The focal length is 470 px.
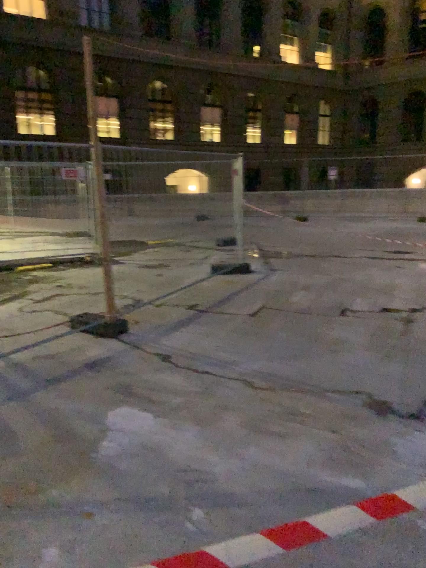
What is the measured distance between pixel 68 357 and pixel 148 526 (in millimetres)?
2386

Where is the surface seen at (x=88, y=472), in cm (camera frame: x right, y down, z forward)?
(-69, 109, 265)

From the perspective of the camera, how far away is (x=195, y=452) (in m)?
2.81

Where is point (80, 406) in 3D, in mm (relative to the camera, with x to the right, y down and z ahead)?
(-964, 935, 3436)

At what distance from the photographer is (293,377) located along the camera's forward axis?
12.6 feet

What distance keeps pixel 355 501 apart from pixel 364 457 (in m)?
0.41

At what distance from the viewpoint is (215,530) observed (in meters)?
2.18

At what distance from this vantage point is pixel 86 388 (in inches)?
147

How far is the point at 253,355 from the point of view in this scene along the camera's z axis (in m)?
4.34

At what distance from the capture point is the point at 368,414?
10.4 ft

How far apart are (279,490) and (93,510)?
3.10ft

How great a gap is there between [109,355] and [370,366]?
7.64 ft

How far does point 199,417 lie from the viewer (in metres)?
3.24

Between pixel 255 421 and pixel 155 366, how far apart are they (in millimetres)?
1264

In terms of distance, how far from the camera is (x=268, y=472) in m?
2.60

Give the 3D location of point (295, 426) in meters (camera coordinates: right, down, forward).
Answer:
(0.54, 0.97, 3.09)

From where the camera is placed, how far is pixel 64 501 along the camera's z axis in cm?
241
